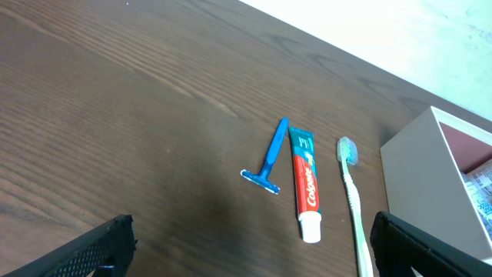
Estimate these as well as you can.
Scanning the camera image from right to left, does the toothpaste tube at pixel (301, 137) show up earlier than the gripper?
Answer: yes
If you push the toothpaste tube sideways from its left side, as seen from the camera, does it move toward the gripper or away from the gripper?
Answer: away from the gripper
